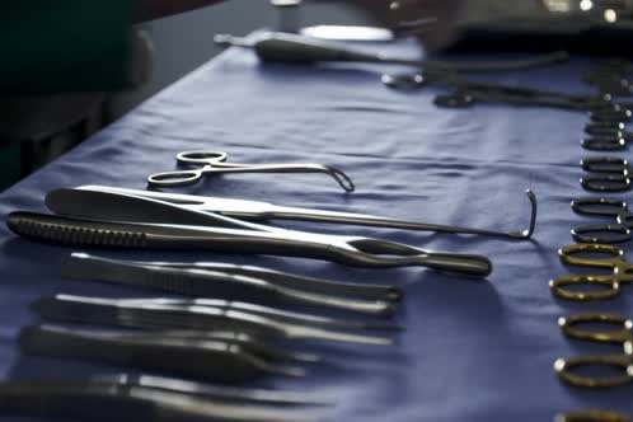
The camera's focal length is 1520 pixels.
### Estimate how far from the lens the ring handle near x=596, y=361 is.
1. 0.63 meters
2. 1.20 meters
1

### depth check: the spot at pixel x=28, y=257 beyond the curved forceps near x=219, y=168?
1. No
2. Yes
1

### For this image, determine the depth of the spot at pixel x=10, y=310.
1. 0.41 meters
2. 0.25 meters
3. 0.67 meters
3

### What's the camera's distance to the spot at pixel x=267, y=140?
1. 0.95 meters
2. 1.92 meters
1

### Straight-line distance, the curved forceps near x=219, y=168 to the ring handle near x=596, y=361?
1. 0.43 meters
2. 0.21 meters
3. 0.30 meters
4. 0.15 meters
3

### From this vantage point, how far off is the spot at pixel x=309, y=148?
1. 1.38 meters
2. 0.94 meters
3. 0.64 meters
2

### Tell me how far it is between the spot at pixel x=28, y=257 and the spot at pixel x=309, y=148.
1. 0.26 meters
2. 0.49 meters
1

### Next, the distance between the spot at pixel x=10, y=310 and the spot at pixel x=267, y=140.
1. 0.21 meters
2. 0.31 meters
2

